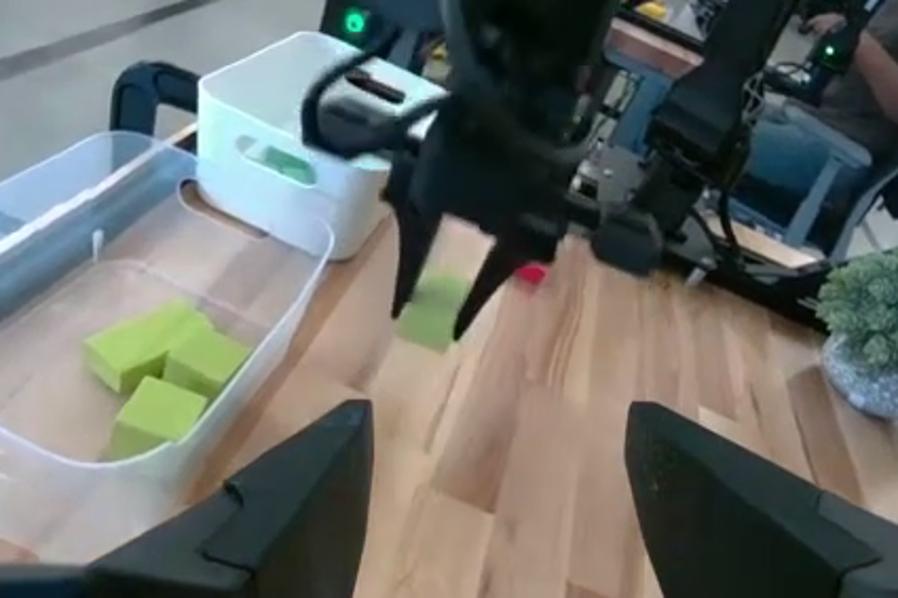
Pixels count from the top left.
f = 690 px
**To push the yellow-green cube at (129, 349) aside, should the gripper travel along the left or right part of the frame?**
Left

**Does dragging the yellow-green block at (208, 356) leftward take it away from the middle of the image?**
Yes

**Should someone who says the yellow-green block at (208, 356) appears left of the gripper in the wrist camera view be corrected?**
No

